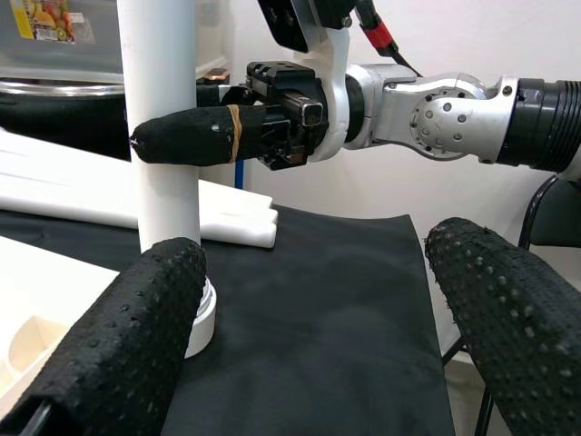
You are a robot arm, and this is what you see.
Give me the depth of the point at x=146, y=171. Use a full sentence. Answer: Relative to the camera, the point at x=146, y=171 sits at a depth of 0.212 m.
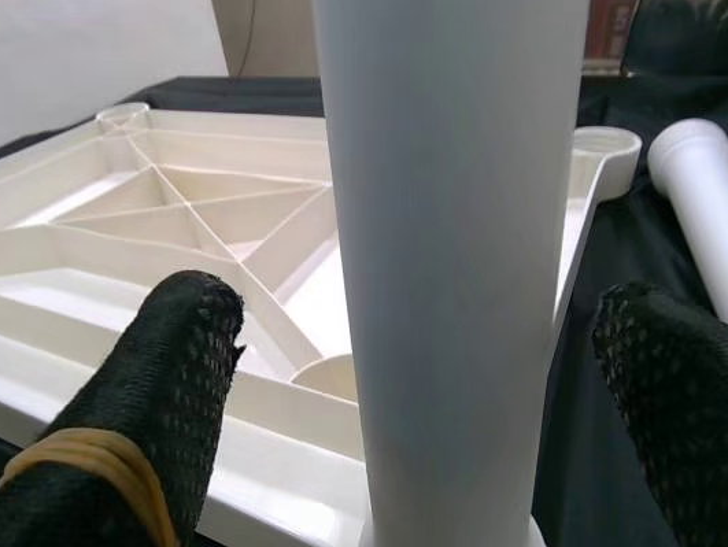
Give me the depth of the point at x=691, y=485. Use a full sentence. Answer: Relative to the camera, the point at x=691, y=485 sits at a depth of 0.071 m.
